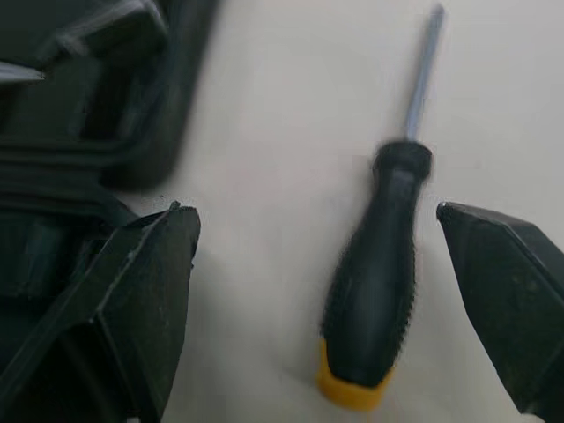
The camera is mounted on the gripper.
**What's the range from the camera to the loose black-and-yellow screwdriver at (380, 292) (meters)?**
0.095

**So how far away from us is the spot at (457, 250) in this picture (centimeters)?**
8.5

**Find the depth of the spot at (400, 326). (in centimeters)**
9.2

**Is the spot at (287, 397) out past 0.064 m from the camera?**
Yep

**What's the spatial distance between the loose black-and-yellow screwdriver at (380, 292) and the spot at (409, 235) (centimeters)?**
2.1

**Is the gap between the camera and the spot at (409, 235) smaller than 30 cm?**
Yep

